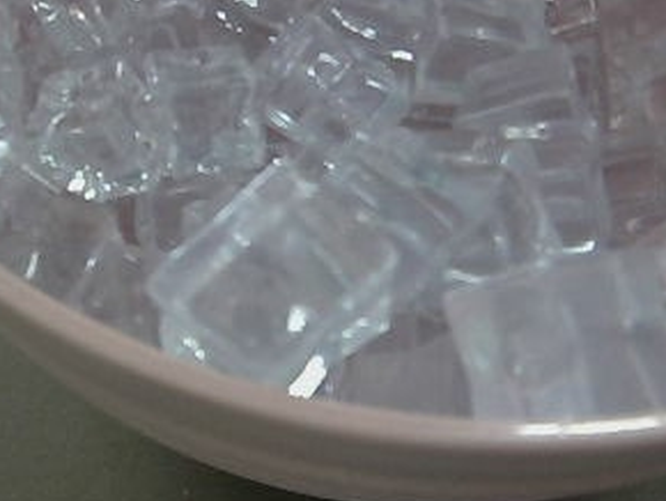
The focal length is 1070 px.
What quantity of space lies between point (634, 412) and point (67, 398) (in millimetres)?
124

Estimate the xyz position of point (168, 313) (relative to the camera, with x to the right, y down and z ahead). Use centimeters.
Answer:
(-1.9, 0.8, 12.6)

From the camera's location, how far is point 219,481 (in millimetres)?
212

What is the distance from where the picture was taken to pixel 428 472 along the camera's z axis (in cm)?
12.9

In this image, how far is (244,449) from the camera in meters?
0.134

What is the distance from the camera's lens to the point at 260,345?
129 mm

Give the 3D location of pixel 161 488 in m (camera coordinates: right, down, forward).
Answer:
(-0.034, 0.047, 0.210)

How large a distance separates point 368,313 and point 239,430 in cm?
2.3

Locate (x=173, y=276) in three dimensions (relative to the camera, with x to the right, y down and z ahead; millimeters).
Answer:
(-19, 3, 124)

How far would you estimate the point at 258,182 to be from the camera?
134 mm

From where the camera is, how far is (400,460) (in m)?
0.126

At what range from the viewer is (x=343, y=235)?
13.6 cm

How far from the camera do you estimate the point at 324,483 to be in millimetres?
144

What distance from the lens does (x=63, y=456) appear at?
21.2 centimetres
